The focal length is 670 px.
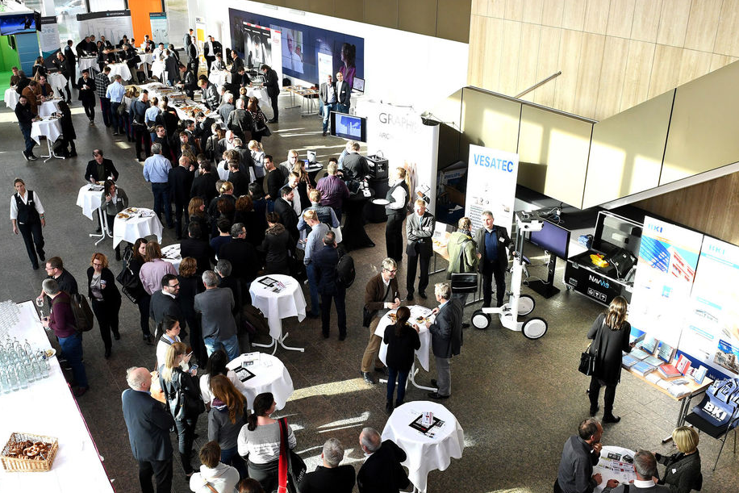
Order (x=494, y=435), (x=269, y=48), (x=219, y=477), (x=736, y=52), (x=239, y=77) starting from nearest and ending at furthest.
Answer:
(x=219, y=477) → (x=494, y=435) → (x=736, y=52) → (x=239, y=77) → (x=269, y=48)

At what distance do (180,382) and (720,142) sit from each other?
21.6ft

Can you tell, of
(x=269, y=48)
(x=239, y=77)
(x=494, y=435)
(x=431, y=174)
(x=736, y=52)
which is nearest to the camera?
(x=494, y=435)

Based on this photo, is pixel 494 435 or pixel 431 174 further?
pixel 431 174

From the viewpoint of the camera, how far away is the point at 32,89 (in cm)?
1587

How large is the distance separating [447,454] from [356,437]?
128 cm

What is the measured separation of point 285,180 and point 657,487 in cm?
716

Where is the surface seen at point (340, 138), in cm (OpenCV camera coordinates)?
(-73, -266, 1651)

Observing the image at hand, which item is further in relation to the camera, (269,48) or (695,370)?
(269,48)

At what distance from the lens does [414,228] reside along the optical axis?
29.0 feet

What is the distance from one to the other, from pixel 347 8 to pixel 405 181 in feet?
25.3

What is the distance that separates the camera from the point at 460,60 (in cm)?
1297

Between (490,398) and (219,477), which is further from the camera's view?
(490,398)

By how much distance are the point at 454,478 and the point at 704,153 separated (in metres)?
4.98

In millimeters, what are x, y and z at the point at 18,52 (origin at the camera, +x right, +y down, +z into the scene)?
(-11881, -6589, 22347)

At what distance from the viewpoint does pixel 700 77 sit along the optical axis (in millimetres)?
8058

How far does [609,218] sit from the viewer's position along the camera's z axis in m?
9.34

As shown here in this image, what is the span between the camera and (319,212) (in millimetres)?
8855

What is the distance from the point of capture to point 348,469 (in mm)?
4694

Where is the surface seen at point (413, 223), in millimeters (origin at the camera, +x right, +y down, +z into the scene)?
(571, -297, 8857)

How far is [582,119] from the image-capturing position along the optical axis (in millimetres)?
9931

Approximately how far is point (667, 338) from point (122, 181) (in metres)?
10.6

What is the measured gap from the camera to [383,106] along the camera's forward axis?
39.9ft
